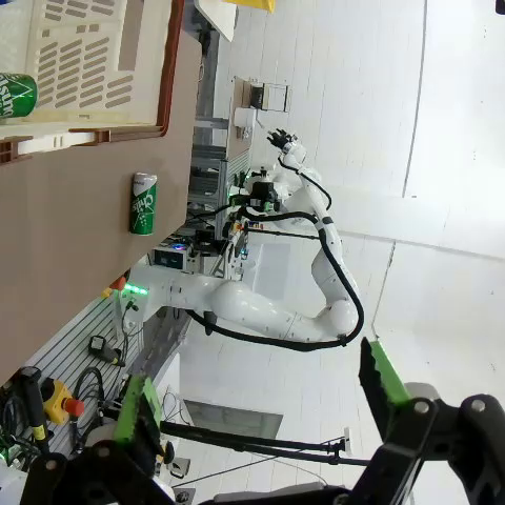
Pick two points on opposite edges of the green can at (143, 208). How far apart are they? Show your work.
Real size: about 13.3 cm
Endpoints: (142, 235), (145, 174)
Size in pixels = sqrt((145 - 142)^2 + (235 - 174)^2) = 61 px
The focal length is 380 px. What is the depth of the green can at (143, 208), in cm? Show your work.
Depth = focal length * real size / size in pixels = 380 * 13.3 / 61 = 82.9 cm
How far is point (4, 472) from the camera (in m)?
0.43
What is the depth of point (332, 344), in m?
1.07
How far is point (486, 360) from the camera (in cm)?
397.3
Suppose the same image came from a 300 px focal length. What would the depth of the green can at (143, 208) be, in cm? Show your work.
Depth = focal length * real size / size in pixels = 300 * 13.3 / 61 = 65.4 cm
